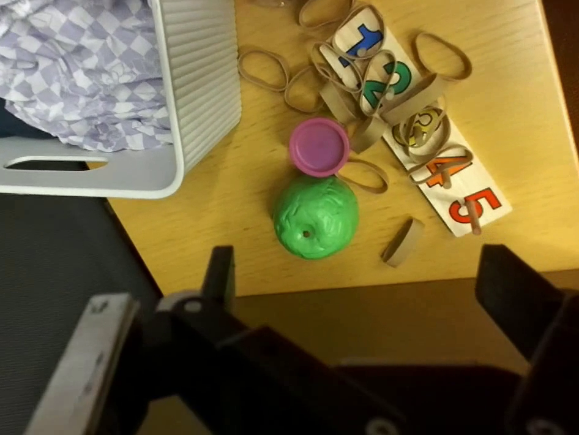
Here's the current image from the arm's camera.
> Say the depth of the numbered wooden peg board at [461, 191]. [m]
Looks like 0.409 m.
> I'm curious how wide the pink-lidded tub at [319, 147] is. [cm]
Around 5.0 cm across.
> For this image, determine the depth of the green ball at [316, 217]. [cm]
It's 38.8 cm away.
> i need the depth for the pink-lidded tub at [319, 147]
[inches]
About 14.9 in.
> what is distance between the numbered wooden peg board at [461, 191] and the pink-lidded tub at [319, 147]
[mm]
140 mm
